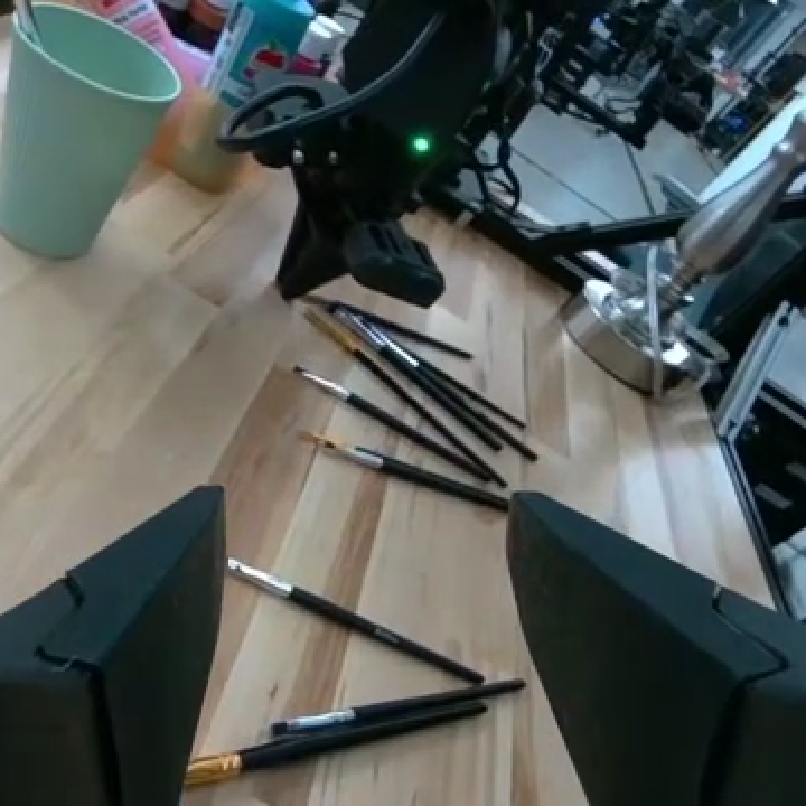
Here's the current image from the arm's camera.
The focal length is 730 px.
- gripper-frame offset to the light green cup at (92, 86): Left by 105 millimetres / up by 81 millimetres / forward by 253 millimetres.
